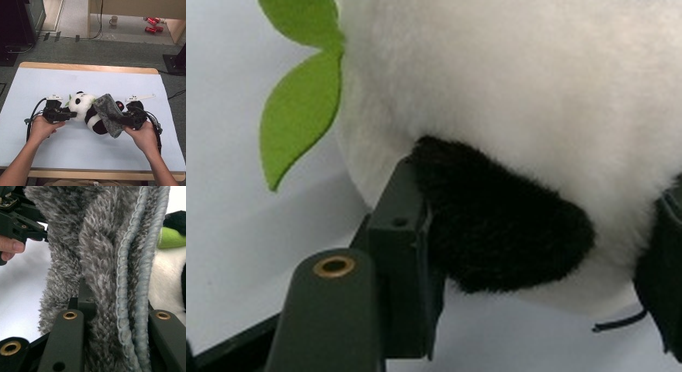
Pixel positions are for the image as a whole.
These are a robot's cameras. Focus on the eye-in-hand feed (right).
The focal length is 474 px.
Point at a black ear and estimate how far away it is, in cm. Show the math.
Position in the image: (500, 229)
Endpoints: (457, 281), (516, 174)
Apparent size = √((516 − 457)² + (281 − 174)²) = 122 px
Actual size ≈ 2.2 cm
Distance = focal length × actual size ÷ apparent size = 474 × 2.2 ÷ 122 = 8.5 cm
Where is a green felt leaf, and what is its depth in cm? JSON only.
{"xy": [302, 109], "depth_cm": 11.4}
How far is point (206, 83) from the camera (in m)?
0.150
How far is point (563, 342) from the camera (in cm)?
15.0
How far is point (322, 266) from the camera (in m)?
0.069
